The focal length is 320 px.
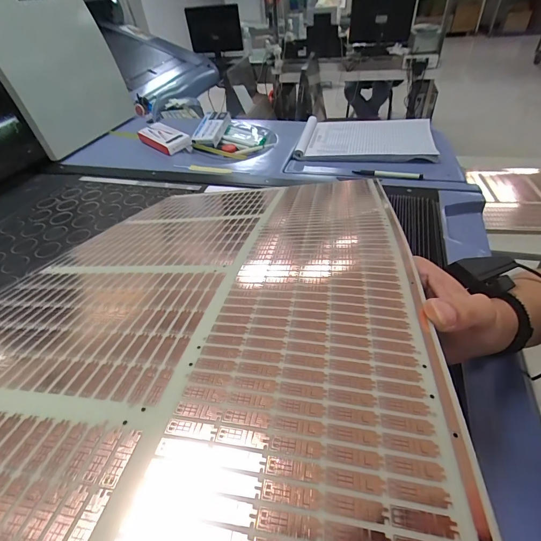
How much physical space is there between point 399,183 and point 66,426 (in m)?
0.627

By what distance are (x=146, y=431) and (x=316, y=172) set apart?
637mm

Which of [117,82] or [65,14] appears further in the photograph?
[117,82]

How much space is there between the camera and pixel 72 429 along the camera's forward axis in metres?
0.138

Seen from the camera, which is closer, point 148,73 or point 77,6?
point 77,6

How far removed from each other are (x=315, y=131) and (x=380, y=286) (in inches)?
27.67

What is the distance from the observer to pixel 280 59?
239.9 cm

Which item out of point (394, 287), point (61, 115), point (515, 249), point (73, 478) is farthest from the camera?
point (61, 115)

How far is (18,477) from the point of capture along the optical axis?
123mm

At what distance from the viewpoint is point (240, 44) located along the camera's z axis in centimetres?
243.5

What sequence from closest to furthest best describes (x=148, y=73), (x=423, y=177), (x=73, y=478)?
(x=73, y=478) < (x=423, y=177) < (x=148, y=73)

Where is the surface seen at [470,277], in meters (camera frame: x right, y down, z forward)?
(0.190, 0.006, 0.301)

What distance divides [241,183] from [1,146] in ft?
2.012

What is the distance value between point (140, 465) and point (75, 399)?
0.052m

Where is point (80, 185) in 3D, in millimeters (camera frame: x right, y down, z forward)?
(-434, -194, 726)

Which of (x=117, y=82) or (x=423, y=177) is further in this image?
(x=117, y=82)

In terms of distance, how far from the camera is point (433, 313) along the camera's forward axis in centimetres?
18.3

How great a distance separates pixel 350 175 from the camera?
2.173 feet

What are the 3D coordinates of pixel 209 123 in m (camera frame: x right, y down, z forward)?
(-0.170, -0.407, 0.878)

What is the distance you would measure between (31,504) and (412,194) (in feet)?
2.063

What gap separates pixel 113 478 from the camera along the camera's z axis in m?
0.121

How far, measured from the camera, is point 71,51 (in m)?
0.854

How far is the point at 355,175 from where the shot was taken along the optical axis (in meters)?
0.659
